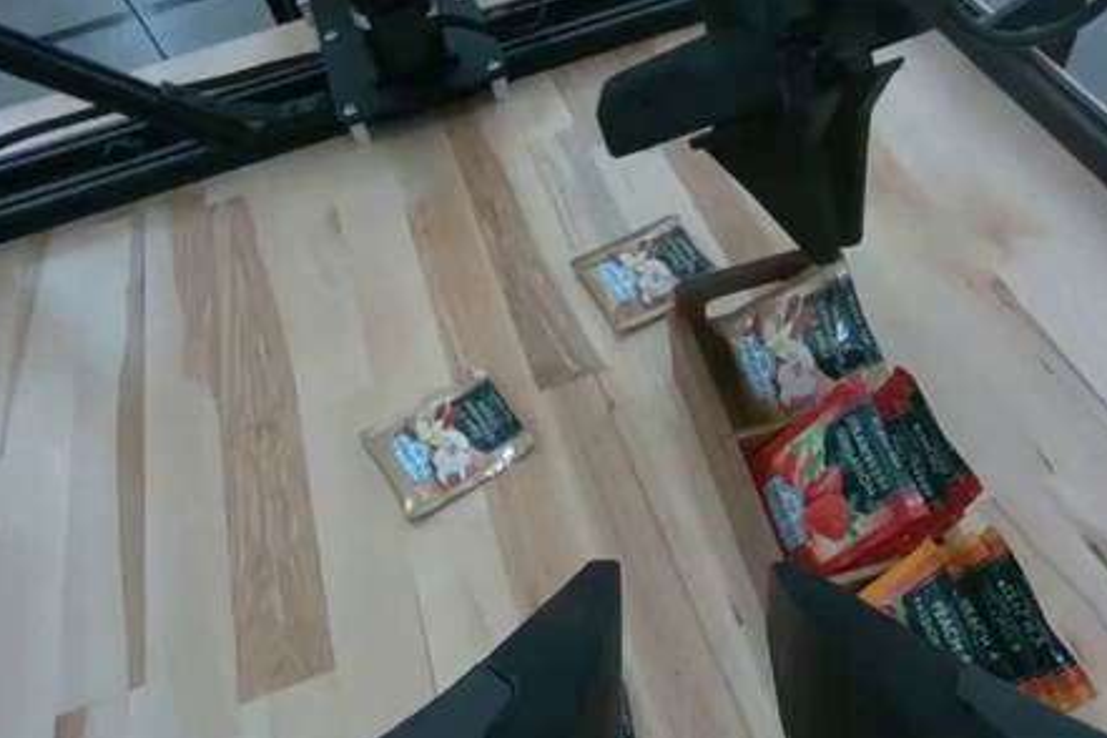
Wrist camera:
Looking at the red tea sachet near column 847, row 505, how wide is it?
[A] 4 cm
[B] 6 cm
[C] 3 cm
B
